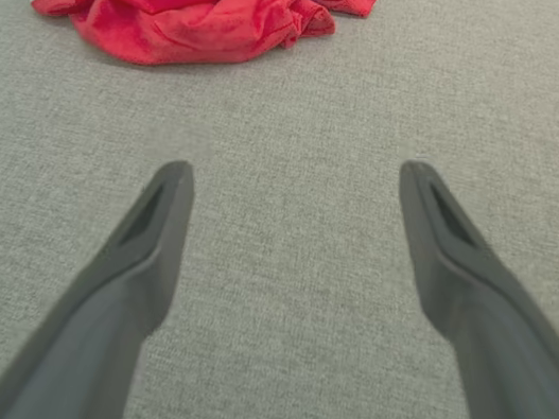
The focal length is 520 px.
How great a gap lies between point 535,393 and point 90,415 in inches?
2.15

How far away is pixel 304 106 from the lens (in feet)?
0.872

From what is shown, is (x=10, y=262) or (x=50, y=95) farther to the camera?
(x=50, y=95)

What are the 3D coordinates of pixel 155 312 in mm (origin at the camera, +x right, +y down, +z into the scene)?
(-20, 16, 85)

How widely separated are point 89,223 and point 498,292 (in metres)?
0.178

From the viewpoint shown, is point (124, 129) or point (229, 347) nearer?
point (229, 347)

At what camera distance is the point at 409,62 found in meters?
0.300

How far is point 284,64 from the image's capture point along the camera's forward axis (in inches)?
11.29

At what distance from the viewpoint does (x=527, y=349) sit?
2.69 inches

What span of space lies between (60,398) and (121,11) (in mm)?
246

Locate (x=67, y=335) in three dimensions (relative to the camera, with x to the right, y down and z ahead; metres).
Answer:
(-0.028, 0.016, 0.070)

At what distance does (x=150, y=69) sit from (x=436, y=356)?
0.196m

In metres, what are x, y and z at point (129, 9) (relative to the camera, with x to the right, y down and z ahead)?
(-0.080, -0.108, 0.269)

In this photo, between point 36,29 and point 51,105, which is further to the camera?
point 36,29

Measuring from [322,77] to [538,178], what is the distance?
4.77 inches

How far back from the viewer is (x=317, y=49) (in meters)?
0.298

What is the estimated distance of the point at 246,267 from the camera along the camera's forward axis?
0.699 ft

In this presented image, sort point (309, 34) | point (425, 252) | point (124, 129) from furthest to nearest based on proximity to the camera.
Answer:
point (309, 34) > point (124, 129) > point (425, 252)

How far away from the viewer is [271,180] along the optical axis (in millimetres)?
237

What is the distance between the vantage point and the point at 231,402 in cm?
19.2

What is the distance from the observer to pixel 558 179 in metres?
0.253

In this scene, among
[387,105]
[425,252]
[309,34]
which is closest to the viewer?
[425,252]

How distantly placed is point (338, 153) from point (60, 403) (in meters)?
0.199
